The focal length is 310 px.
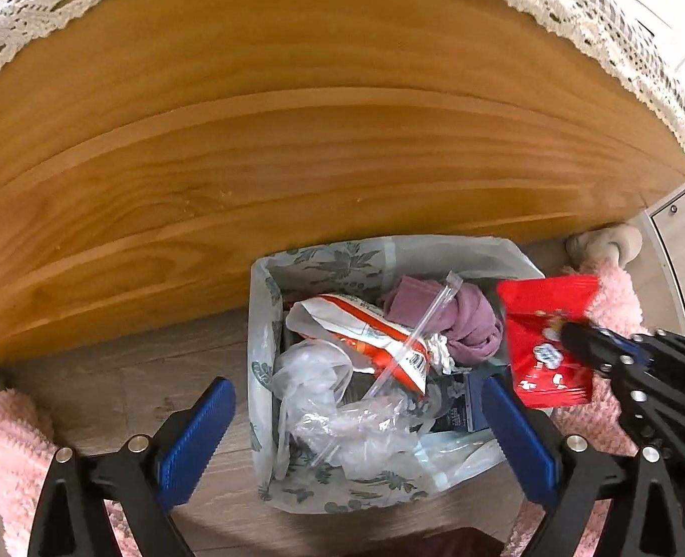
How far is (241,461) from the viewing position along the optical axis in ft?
1.113

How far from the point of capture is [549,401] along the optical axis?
14.5 cm

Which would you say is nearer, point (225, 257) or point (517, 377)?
point (517, 377)

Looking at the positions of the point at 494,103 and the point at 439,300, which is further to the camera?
the point at 439,300

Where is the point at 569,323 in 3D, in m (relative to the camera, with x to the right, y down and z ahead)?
(0.132, 0.025, 0.144)

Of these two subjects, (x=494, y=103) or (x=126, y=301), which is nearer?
(x=494, y=103)

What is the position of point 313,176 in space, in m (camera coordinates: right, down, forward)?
(-0.017, -0.057, 0.165)

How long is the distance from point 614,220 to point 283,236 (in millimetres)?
719

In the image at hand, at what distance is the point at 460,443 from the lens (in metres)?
0.247

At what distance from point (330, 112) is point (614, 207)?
56.9 cm

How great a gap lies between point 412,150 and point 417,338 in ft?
0.528

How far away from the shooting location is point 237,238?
0.662 ft

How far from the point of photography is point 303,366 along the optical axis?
237 millimetres

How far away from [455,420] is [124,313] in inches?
13.79

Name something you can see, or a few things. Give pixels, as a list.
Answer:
- crumpled clear plastic bag (346,407)

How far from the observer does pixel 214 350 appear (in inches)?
15.09

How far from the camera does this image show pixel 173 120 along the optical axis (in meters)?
0.099

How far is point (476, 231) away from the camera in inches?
12.84
